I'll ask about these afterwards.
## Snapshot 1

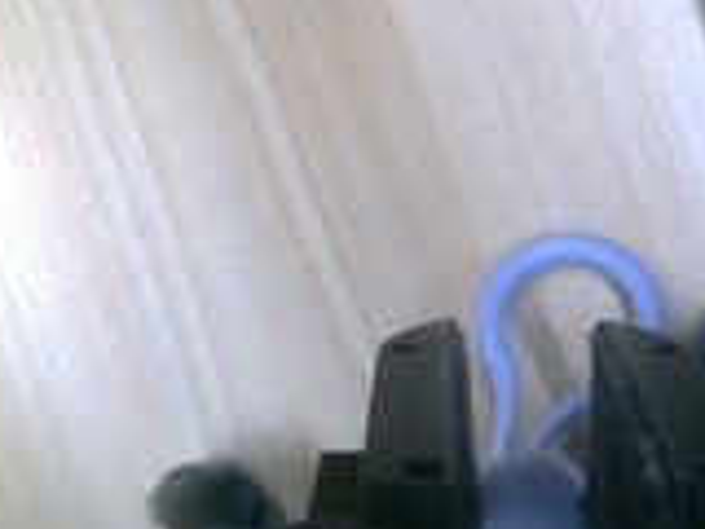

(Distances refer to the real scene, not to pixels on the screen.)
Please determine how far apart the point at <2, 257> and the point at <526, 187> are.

Roughly 9.0 cm

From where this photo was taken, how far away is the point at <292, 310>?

Roughly 15.6 cm

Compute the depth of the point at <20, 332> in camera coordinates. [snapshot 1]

Roughly 16.8 cm

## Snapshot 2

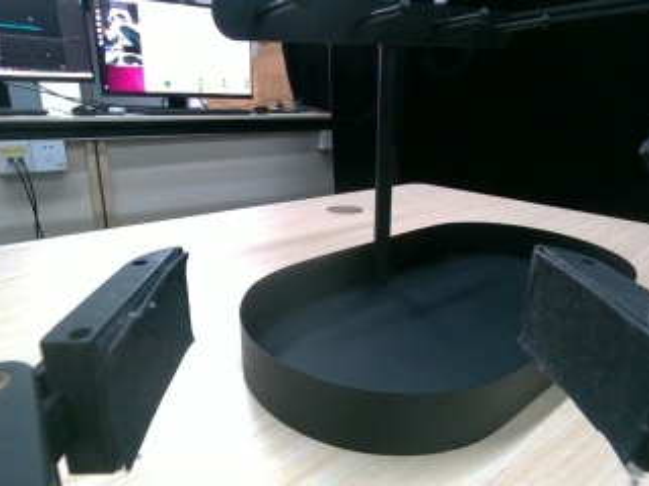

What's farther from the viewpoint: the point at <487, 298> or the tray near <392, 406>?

The point at <487, 298>

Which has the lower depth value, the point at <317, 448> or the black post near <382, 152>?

The point at <317, 448>

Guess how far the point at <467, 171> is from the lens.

Roughly 115.6 cm

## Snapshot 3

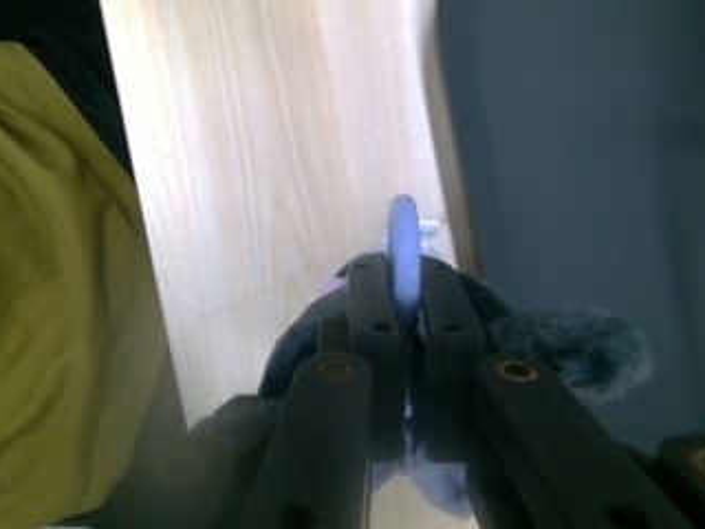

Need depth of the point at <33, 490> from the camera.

Roughly 31.3 cm

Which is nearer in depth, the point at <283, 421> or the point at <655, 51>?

The point at <283, 421>

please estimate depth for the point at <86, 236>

Roughly 28.8 cm

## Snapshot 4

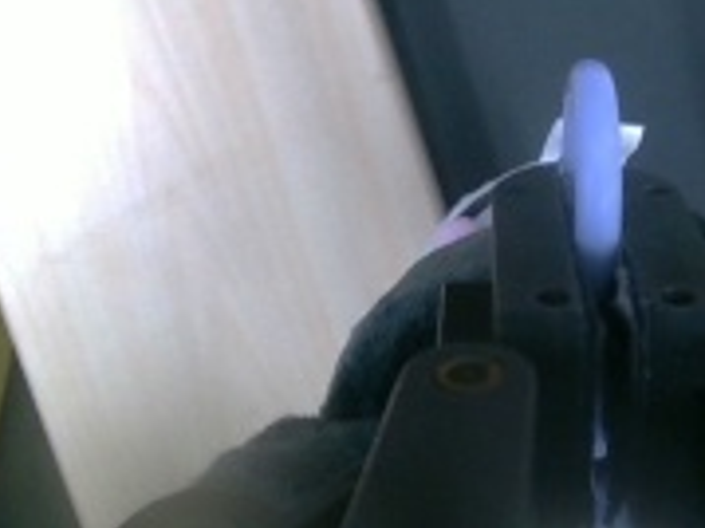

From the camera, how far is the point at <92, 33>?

Roughly 29.5 cm

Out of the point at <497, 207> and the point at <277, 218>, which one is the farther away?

The point at <277, 218>

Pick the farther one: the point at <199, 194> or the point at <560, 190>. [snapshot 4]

The point at <199, 194>

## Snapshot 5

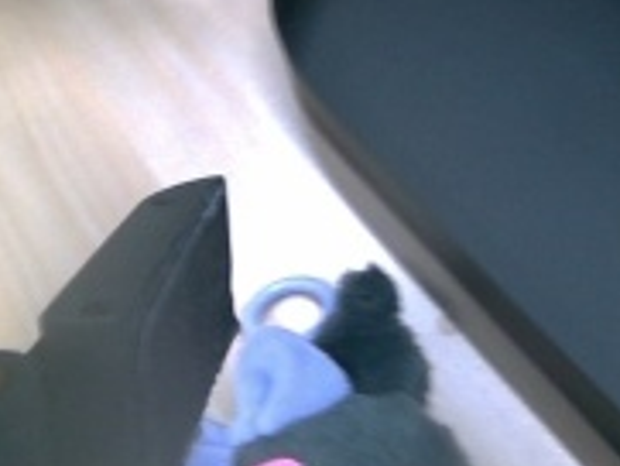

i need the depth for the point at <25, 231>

Roughly 24.9 cm

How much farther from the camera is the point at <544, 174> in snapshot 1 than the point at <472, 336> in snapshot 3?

6.9 cm

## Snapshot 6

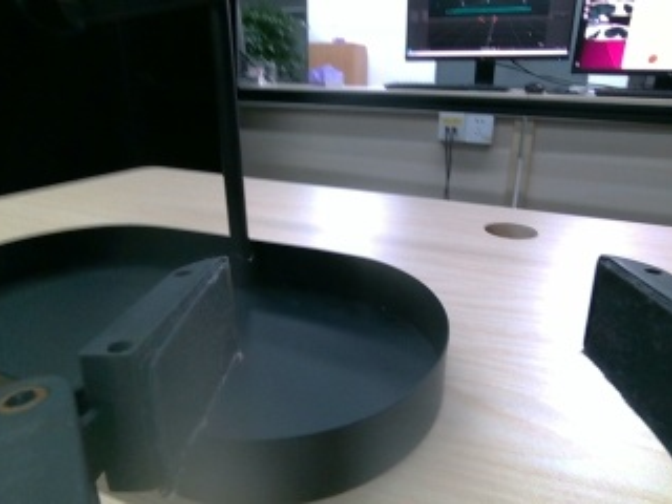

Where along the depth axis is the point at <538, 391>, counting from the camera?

Roughly 20.6 cm

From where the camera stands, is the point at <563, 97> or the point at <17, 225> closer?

The point at <17, 225>

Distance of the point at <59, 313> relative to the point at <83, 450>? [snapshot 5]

Roughly 1.3 cm

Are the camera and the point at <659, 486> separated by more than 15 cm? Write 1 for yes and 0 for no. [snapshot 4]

0

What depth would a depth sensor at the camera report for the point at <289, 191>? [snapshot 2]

Roughly 165.6 cm

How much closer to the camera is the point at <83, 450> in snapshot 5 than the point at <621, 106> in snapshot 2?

78.3 cm

